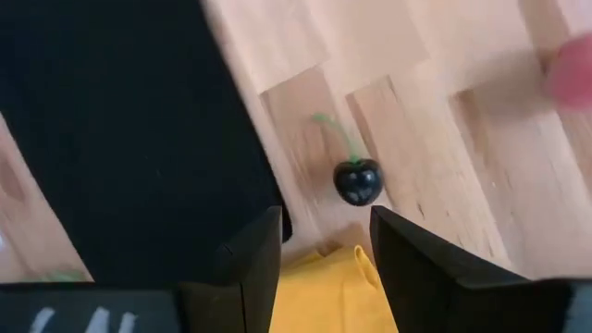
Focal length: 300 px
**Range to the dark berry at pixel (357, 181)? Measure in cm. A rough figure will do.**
That's 15 cm.

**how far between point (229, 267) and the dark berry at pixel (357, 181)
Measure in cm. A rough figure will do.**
My estimate is 10 cm.

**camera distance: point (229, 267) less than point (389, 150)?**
yes

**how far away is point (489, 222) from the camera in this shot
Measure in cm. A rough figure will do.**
Approximately 16 cm.

